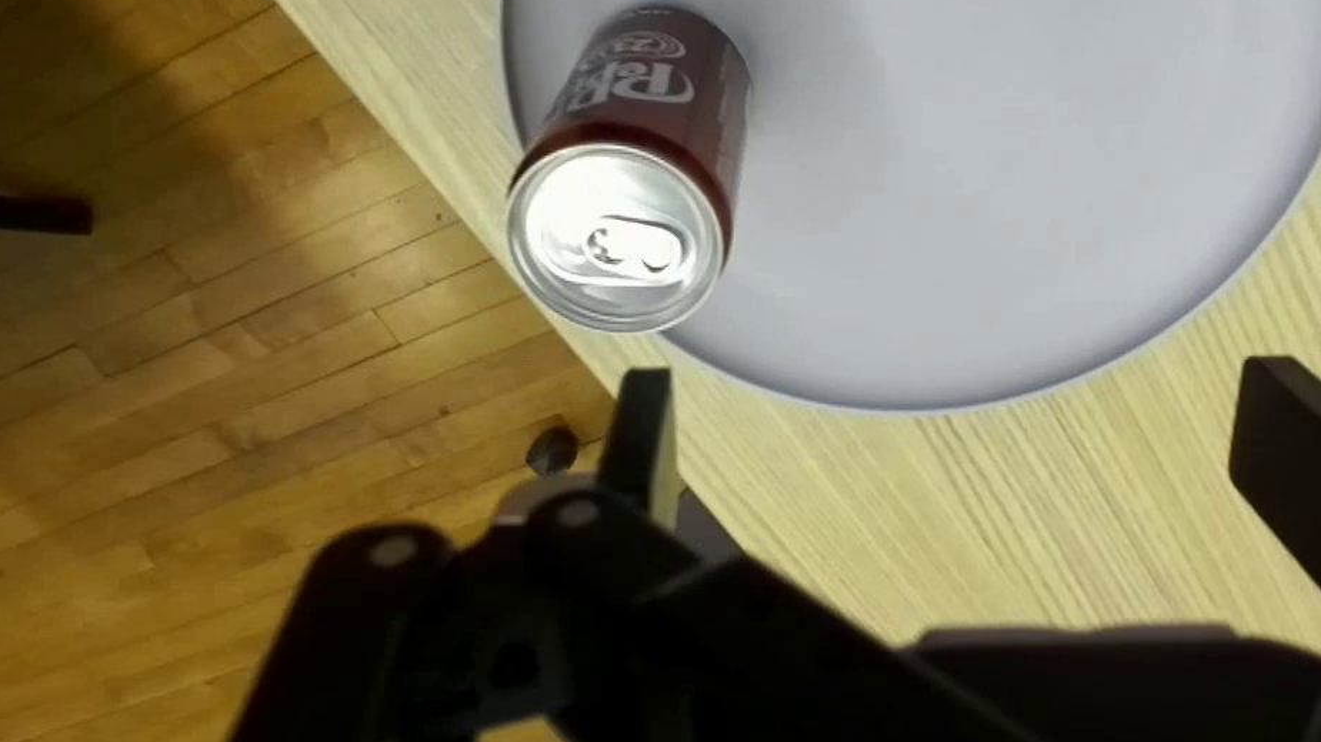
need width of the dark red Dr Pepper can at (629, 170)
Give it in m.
0.052m
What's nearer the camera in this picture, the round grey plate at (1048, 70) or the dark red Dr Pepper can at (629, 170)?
the dark red Dr Pepper can
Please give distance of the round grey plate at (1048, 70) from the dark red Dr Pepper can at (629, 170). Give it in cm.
15.9cm
